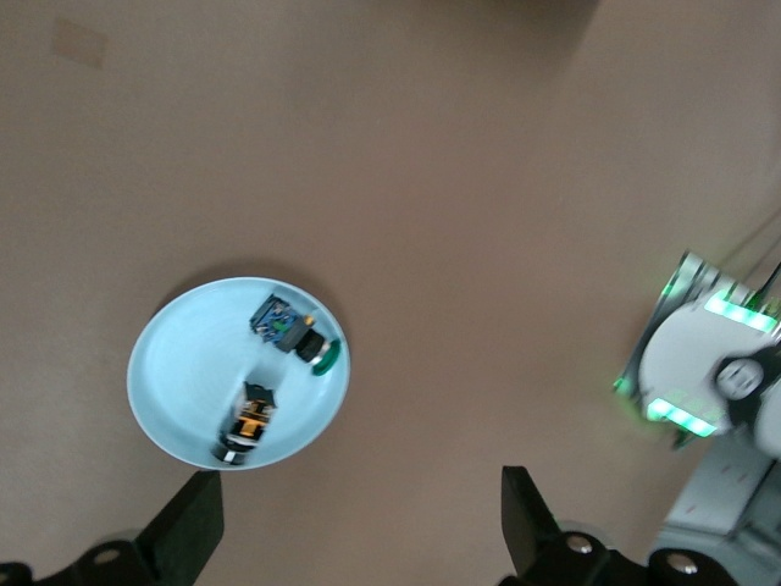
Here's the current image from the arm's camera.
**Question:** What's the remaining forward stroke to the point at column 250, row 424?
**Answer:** 0.246 metres

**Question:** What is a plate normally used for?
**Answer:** Serving or holding food

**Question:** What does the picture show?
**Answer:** Two small dark components sit on a round pale blue plate on a brownish surface, with black gripper fingers at the bottom and part of a white robot with green lights at the right.

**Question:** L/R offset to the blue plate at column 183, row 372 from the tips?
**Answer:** 0.174 metres left

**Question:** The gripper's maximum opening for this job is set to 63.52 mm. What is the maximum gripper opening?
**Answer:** 63.52 mm

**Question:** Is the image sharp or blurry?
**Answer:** Blurry

